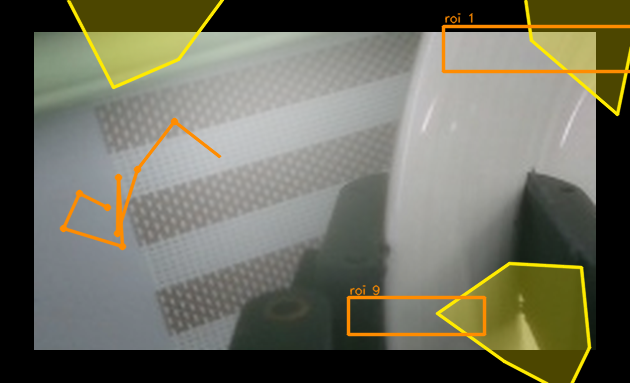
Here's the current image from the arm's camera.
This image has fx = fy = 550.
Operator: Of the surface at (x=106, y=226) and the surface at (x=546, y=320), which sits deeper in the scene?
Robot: surface at (x=106, y=226)
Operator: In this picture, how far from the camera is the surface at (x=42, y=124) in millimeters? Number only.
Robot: 136
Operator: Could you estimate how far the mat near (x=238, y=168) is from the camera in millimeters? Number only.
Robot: 141
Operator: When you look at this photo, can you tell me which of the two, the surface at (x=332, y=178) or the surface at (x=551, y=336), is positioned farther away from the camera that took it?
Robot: surface at (x=332, y=178)
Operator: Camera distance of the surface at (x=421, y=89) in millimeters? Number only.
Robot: 75
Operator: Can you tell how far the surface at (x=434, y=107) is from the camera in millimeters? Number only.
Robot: 76
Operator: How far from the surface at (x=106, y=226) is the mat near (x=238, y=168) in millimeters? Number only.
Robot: 33
